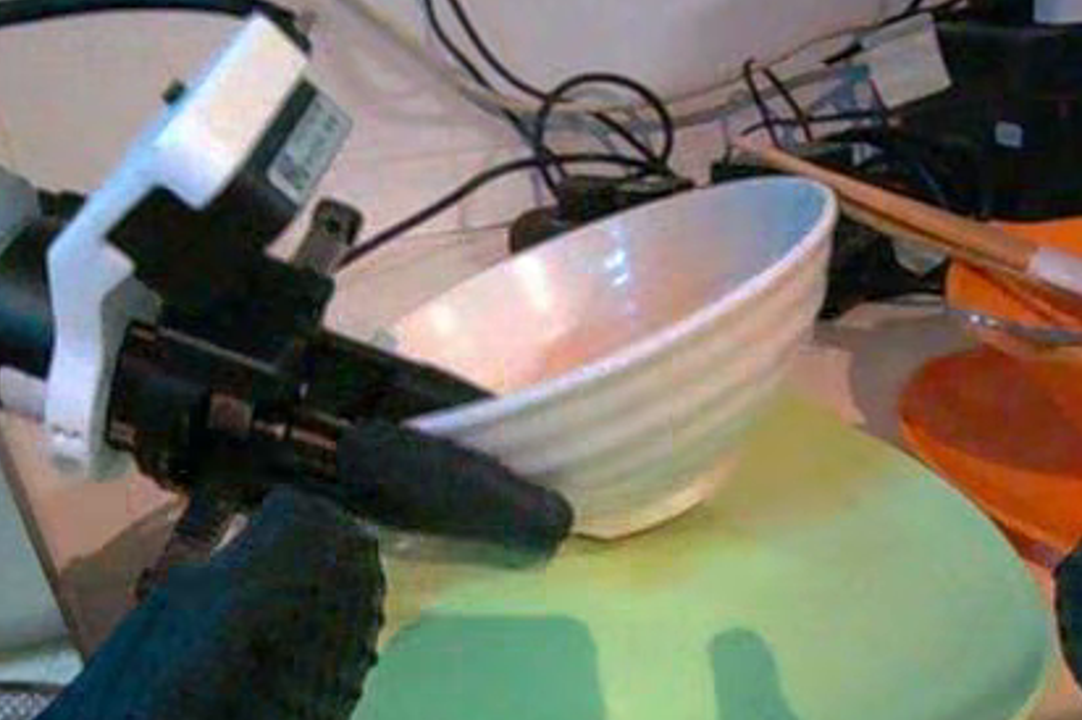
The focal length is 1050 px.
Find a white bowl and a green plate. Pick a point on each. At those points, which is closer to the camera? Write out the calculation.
White bowl: at (563, 327), depth ≈ 36.9 cm
Green plate: at (739, 679), depth ≈ 25.3 cm
Comparison: 25.3 < 36.9
Closer: green plate
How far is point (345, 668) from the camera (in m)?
0.09
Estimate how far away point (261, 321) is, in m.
0.24
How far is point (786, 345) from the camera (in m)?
0.27
